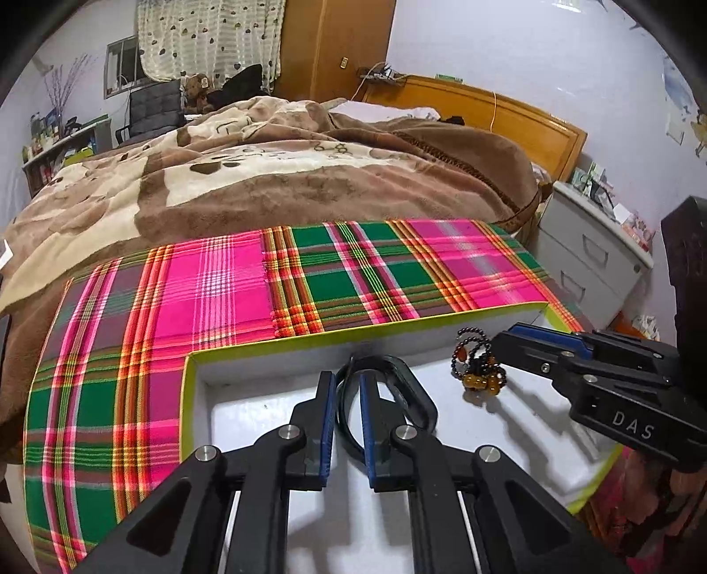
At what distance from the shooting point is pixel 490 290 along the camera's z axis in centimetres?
25.3

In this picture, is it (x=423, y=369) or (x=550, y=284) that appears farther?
(x=550, y=284)

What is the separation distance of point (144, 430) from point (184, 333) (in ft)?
0.255

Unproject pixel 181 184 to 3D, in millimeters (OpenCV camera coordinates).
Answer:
(-367, -270, 463)

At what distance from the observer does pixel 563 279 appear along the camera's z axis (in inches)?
26.25

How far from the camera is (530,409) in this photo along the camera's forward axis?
15.9cm

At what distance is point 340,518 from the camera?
0.348 ft

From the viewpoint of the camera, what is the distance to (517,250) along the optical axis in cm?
33.1

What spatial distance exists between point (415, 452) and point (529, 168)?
0.889 m

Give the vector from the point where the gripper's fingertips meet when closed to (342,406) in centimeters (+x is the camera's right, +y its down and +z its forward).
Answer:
(-0.4, 2.0, 1.5)

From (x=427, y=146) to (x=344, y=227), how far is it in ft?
2.262

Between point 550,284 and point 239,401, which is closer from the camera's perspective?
point 239,401

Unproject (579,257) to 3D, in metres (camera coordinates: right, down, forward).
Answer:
(0.699, -0.158, 0.600)

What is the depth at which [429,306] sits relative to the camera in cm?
22.3

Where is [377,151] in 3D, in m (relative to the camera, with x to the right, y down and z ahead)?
(0.085, -0.497, 0.755)

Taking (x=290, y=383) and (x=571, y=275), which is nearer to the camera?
(x=290, y=383)

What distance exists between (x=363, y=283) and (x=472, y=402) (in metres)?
0.130

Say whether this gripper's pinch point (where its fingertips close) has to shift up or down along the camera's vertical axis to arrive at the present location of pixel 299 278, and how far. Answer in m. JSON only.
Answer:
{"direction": "up", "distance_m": 0.060}

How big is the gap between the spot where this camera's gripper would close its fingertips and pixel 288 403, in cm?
4.4

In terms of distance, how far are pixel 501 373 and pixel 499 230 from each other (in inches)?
11.78

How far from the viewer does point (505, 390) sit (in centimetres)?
16.9

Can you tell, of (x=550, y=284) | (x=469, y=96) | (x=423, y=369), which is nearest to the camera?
(x=423, y=369)

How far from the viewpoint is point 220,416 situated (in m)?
0.135

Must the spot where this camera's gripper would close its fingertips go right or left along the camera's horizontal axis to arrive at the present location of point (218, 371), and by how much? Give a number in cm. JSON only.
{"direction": "left", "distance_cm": 7.3}

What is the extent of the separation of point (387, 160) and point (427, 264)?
0.597 m

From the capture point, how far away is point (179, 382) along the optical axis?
0.143 meters

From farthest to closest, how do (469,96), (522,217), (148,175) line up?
(469,96) → (522,217) → (148,175)
